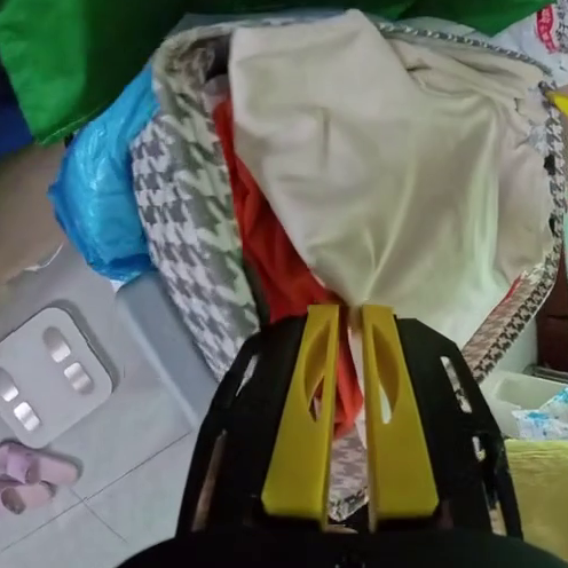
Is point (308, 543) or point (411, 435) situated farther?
point (411, 435)

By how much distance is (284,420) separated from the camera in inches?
2.98

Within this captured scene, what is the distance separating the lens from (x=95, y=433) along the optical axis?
39.58 inches

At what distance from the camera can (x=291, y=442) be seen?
2.78 inches

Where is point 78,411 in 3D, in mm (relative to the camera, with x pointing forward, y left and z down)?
(972, 743, 418)

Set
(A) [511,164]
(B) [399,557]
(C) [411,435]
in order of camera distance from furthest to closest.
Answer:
(A) [511,164] > (C) [411,435] > (B) [399,557]

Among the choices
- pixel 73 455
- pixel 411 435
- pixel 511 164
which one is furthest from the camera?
pixel 73 455

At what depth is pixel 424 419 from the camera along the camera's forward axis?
0.070 meters

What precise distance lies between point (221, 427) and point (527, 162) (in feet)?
1.800

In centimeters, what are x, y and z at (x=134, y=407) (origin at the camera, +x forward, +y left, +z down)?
(107.4, 56.0, 42.8)

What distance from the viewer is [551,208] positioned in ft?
1.350

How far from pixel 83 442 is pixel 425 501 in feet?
4.309

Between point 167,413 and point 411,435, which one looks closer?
point 411,435

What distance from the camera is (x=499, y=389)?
1.991 m

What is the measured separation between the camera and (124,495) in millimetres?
1050

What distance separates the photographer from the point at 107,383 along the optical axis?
102.0 centimetres

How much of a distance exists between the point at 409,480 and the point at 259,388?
0.148 ft

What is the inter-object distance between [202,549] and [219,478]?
19mm

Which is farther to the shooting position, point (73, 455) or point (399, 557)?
point (73, 455)

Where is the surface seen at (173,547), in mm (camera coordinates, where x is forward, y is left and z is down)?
(48, 24, 49)

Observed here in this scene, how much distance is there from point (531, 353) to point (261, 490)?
11.151 feet

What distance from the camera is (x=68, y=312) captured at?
94.8 cm

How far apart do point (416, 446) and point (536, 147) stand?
55.3cm
